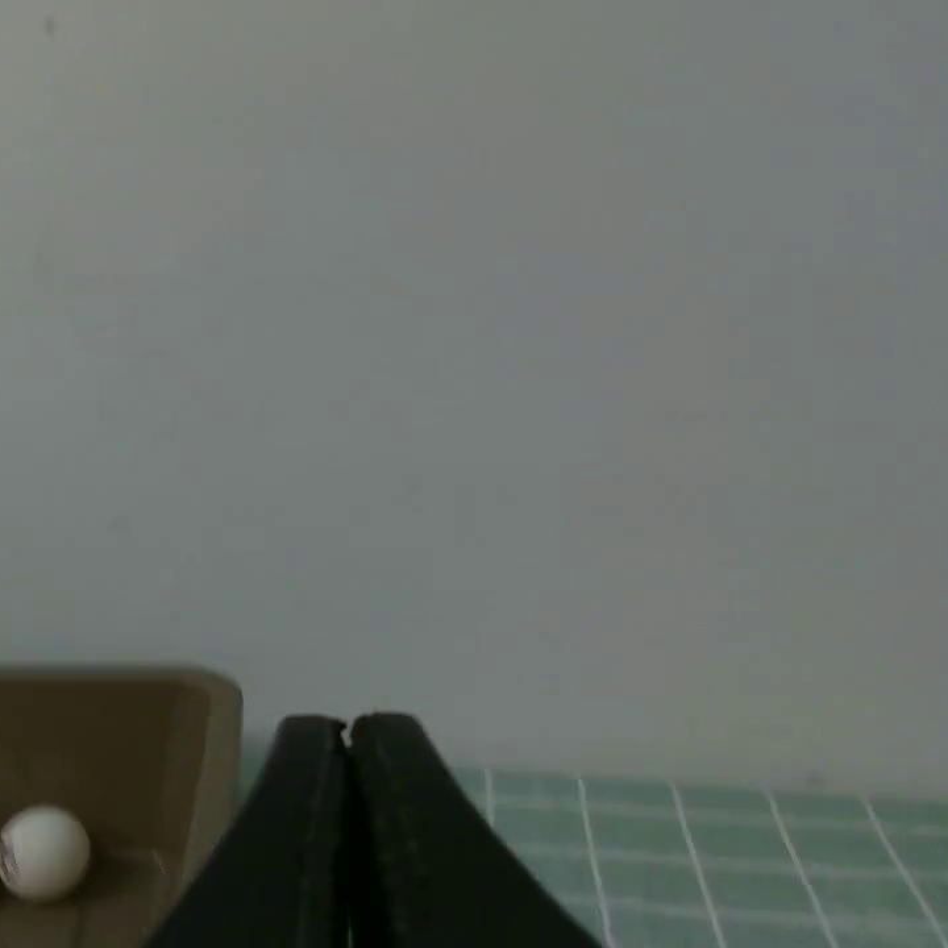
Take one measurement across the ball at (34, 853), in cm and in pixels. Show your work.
True size: about 3.9 cm
Edge pixels: (0, 853), (90, 853)
Size in the image = 90 - 0 = 90 px
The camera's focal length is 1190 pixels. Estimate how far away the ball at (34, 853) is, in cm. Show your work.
Depth = focal length * true size / size in the image = 1190 * 3.9 / 90 = 51.6 cm
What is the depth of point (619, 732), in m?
0.63
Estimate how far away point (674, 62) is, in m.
0.48
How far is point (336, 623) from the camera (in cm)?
63.0
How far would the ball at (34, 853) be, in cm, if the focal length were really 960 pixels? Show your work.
Depth = focal length * true size / size in the image = 960 * 3.9 / 90 = 41.6 cm
